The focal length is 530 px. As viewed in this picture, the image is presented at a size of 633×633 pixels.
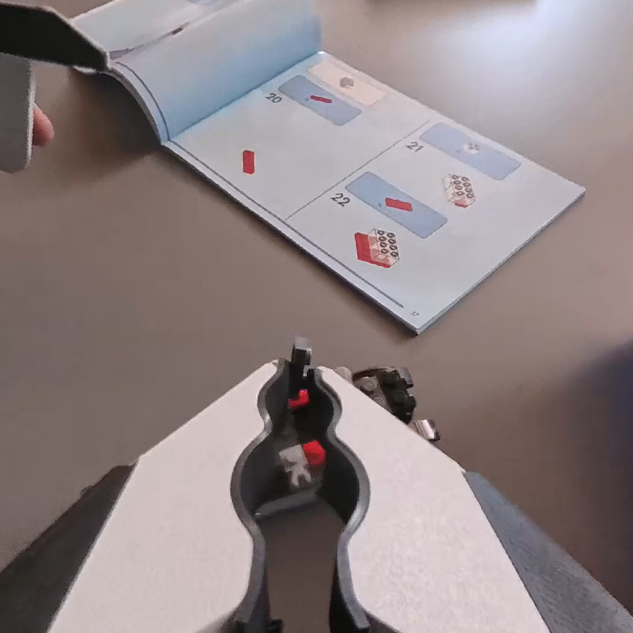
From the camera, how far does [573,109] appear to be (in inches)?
13.12

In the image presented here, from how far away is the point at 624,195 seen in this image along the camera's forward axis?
0.938ft

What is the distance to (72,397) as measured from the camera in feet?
0.738

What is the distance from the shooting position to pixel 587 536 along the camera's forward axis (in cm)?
17.6

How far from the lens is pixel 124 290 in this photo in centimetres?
26.4

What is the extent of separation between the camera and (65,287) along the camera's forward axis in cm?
26.8

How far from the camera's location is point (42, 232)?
29.4 centimetres

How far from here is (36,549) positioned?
7.3 cm

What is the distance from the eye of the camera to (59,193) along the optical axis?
1.031ft
